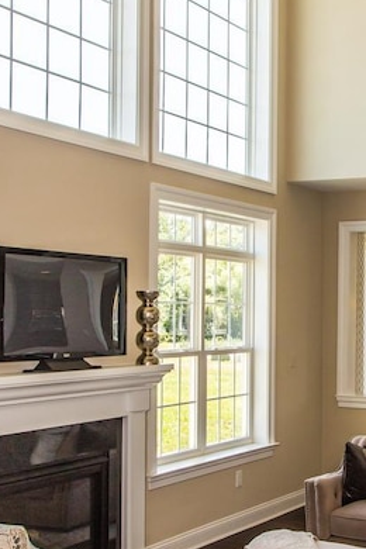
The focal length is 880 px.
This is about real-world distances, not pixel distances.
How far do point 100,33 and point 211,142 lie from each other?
4.71 feet

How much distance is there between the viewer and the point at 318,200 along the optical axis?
7.87m

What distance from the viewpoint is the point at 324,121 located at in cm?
714

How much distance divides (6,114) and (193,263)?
2.10 m

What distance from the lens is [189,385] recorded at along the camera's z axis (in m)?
6.29

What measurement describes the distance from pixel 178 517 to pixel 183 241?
190 cm

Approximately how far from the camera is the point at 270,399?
7030 millimetres

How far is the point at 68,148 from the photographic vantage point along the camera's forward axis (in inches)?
199

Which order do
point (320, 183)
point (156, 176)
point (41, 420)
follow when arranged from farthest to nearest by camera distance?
point (320, 183), point (156, 176), point (41, 420)

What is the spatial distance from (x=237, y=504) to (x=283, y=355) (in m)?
1.34

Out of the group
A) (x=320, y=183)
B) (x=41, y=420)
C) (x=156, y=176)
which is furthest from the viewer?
(x=320, y=183)

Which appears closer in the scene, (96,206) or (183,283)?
(96,206)

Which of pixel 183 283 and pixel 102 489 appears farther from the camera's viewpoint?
pixel 183 283

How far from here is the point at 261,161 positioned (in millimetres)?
7101

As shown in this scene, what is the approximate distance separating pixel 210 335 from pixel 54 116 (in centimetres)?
214

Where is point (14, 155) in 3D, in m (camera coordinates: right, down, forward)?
(-0.86, -0.62, 4.71)

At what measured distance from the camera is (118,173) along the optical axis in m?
5.45

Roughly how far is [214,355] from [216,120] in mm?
1781

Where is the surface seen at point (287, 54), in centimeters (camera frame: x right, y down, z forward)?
(88, -184, 735)

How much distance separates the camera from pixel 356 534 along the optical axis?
517 centimetres

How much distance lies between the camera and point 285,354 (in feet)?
23.9

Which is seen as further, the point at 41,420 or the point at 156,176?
the point at 156,176

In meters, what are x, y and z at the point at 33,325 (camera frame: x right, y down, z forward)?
(-0.79, 0.27, 4.76)
